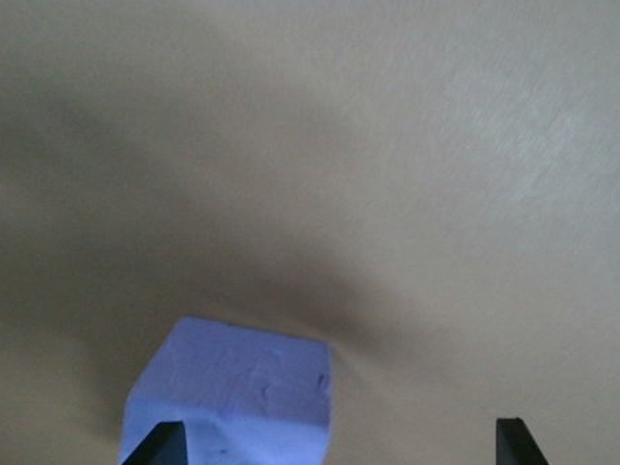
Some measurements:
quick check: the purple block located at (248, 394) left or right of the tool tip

Left.

